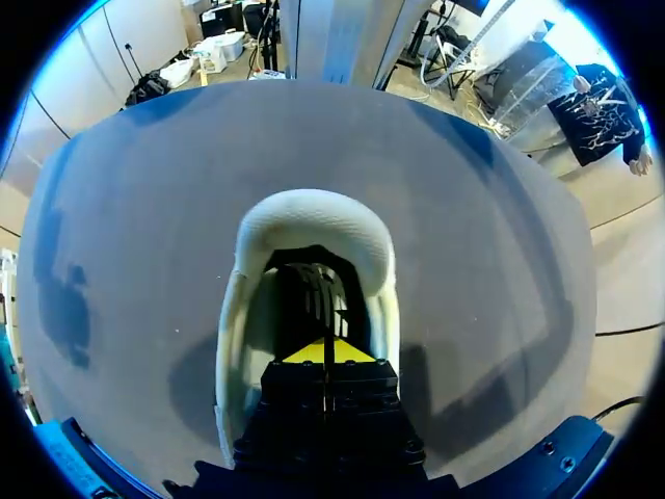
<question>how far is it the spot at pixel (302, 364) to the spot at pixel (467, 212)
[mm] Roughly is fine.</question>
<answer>218</answer>
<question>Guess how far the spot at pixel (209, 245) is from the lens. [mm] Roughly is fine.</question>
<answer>162</answer>
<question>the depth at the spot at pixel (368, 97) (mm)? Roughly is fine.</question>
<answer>222</answer>
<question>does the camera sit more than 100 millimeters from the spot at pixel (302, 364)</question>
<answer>no</answer>
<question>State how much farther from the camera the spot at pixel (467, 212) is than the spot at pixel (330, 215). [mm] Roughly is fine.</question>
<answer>136</answer>
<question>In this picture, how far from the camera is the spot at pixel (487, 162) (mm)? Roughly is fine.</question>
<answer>228</answer>
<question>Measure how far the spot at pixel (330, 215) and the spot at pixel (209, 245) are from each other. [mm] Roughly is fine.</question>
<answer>140</answer>
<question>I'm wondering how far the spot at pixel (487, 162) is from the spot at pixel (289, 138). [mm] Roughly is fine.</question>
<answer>262</answer>
